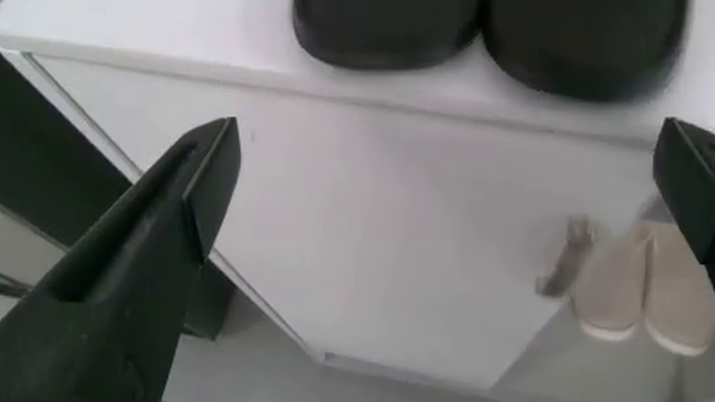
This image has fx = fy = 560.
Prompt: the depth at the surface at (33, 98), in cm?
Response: About 57.3 centimetres

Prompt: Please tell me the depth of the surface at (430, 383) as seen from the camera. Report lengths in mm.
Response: About 887 millimetres

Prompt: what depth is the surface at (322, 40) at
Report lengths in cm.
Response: About 23.9 centimetres

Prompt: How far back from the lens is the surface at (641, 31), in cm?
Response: About 20.6 centimetres

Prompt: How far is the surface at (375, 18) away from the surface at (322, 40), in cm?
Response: About 2.5 centimetres

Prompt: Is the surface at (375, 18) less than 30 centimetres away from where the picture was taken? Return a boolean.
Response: True

